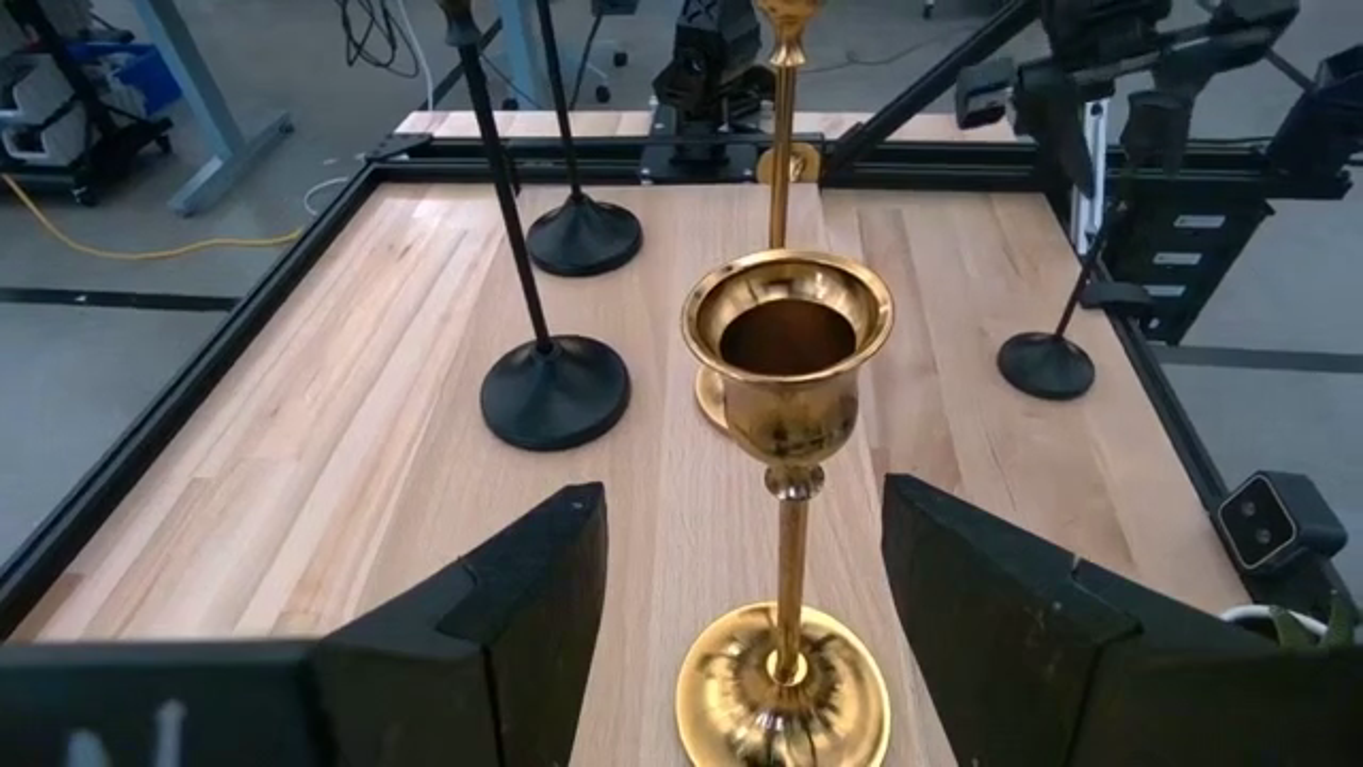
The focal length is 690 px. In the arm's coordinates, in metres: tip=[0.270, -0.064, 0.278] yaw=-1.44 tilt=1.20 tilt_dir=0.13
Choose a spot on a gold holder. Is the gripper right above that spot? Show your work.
Gold holder: pixel (786, 512)
Going straight down, the gripper lands: below the image
Offset right in the image ≈ 0.011 m
Offset up in the image ≈ 0.026 m
Image right, in the arm's axes = (cos(yaw), sin(yaw)) = (cos(-1.44), sin(-1.44)) = (0.130, -0.991)
Image up, in the arm's axes = (-sin(yaw), cos(yaw)) = (0.991, 0.130)
Move = offset right · image right + offset up · image up = 0.011 · (0.130, -0.991) + 0.026 · (0.991, 0.130) = (0.027, -0.008) m
Target = tip + move = (0.270, -0.064) + (0.027, -0.008) = (0.297, -0.072) m
Length of the move = √(0.027² + (-0.008)²) = 0.028 m
Lined up (within 0.02 m)? 0.028 ≥ 0.02, so no
